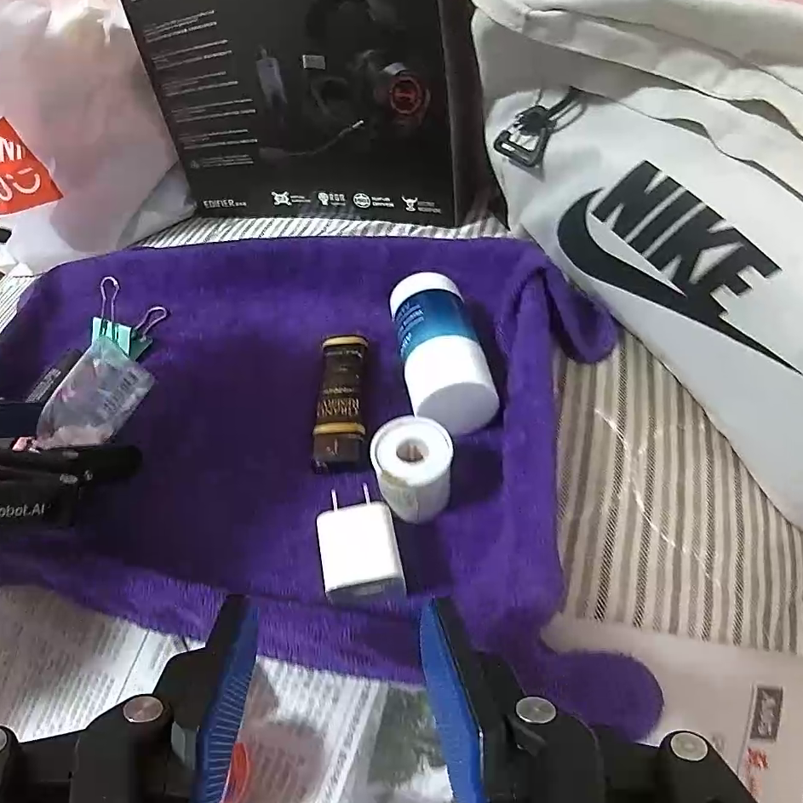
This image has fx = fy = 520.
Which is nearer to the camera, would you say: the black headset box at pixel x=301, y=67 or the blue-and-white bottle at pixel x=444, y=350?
The blue-and-white bottle
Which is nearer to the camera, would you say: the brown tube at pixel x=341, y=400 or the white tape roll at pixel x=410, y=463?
The white tape roll
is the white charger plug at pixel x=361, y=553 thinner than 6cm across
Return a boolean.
True
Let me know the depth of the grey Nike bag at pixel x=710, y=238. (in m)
0.153m
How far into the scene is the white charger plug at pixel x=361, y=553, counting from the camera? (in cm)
17.3cm
